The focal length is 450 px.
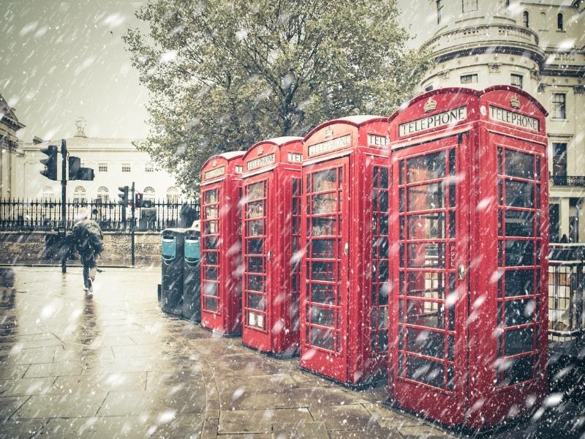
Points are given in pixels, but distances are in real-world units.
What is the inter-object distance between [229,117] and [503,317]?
13.0 metres

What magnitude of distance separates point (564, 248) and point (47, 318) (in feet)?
30.0

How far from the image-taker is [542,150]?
4.29m

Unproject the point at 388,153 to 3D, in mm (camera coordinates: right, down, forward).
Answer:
(1010, -695, 4695)

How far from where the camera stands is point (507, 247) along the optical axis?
13.8 ft

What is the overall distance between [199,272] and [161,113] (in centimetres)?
977

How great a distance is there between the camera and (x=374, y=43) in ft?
49.3

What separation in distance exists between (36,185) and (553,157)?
5932 centimetres

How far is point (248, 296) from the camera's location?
264 inches

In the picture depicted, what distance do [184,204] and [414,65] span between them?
30.6 feet

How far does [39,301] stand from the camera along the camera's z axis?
10.5 meters

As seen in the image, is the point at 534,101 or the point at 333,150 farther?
the point at 333,150

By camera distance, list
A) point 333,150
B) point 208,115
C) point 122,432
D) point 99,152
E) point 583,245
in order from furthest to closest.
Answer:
point 99,152 → point 208,115 → point 583,245 → point 333,150 → point 122,432

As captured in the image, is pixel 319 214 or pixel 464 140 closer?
pixel 464 140

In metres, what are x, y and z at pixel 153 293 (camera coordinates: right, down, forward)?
(-3.79, 2.03, 12.23)

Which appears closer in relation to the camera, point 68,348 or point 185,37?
point 68,348

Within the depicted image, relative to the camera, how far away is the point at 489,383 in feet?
12.1

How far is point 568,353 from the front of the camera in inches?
178

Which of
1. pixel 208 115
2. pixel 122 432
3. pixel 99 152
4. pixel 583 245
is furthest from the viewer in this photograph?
pixel 99 152

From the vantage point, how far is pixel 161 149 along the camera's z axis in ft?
55.7

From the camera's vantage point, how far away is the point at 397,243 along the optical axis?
427cm

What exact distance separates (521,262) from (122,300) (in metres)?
9.41

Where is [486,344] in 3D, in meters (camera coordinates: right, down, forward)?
(1.59, 1.03, 3.66)
